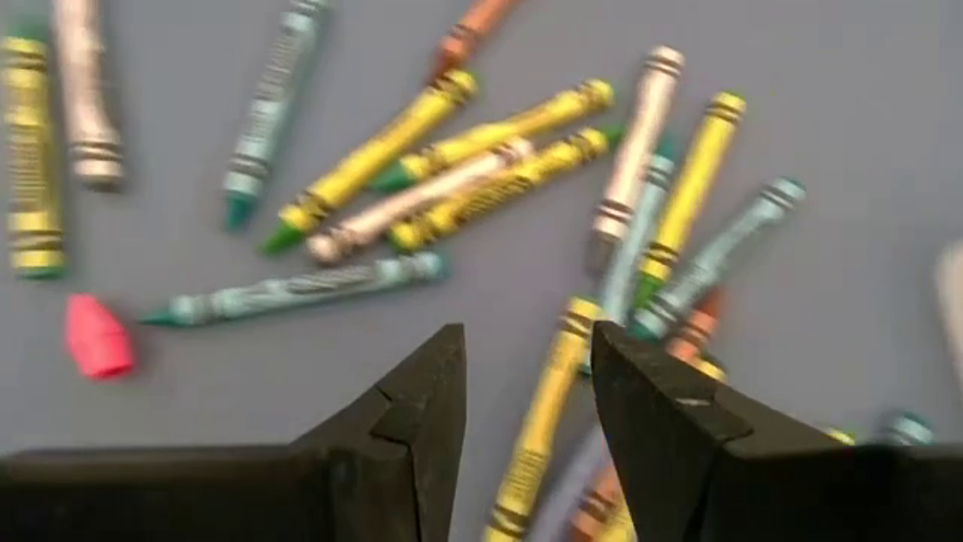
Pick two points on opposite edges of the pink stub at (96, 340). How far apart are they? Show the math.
Actual size ≈ 2.6 cm
Endpoints: (74, 295), (114, 375)
Size in the image = √((114 − 74)² + (375 − 295)²) = 89 px
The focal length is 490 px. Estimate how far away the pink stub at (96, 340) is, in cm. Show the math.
Depth = focal length × actual size ÷ size in the image = 490 × 2.6 ÷ 89 = 14.3 cm
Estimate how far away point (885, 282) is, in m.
0.174
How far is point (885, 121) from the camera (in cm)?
19.0
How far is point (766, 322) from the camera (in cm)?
16.6
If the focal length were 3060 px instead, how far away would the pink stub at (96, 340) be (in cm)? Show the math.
Depth = focal length × actual size ÷ size in the image = 3060 × 2.6 ÷ 89 = 89.4 cm
